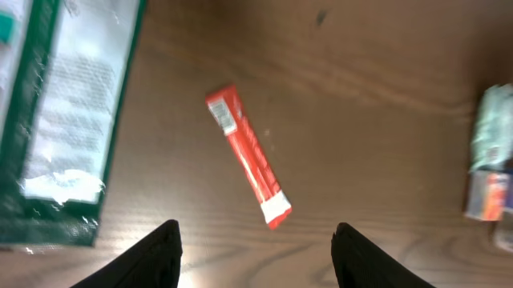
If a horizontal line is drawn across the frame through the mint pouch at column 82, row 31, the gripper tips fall below it.
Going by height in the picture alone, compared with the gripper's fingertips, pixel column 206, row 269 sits lower.
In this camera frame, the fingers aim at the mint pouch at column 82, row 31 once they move up.
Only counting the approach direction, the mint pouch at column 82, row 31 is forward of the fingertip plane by 15.2 centimeters.
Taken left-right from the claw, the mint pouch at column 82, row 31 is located 13.9 centimeters left.
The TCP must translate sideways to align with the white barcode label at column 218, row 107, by 3.9 centimeters left.
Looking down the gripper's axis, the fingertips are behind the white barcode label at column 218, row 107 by 17.4 centimeters.
